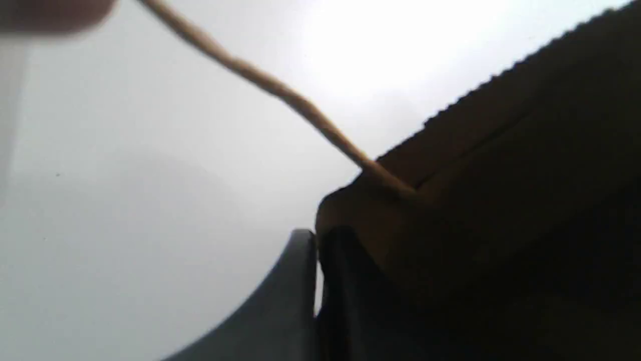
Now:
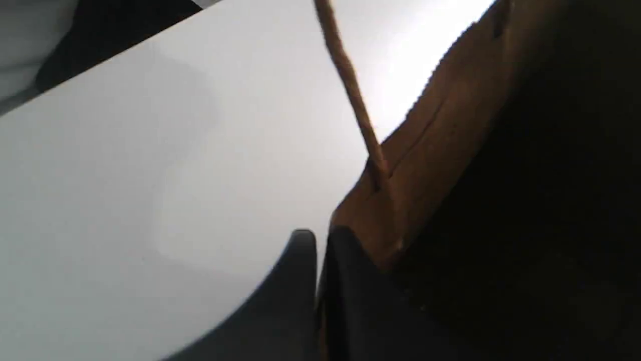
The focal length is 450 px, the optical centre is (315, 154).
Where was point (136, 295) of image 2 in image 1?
[55, 214]
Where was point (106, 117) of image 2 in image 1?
out of view
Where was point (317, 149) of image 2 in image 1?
[300, 57]
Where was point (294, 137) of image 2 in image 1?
[273, 38]
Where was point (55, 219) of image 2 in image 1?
out of view
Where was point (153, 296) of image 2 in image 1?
[78, 217]
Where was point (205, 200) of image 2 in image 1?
[154, 101]
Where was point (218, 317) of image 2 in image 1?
[164, 249]
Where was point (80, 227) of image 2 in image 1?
out of view
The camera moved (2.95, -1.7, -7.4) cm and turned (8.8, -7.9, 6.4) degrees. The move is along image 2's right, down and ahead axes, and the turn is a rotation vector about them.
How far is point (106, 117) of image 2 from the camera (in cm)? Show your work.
In image 1: out of view, so can't triangulate
Estimated depth ≈ 38.7 cm
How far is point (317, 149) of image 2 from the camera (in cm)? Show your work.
In image 1: (300, 57)
Lens distortion: small
Corrected for the turn = (300, 57) rotated by (-8.8, 7.9, -6.4) degrees = (355, 126)
Shift in x = 355 − 317 = 38 px
Pixels from centre = 355 − 315 = 40 px
Depth = (focal length × move right − pixels from centre × move ahead) / shift = (450 × 2.95 − 40 × (-7.4)) / 38 = (1327.5 − (-296)) / 38 = 1623.5 / 38 = 42.7 cm
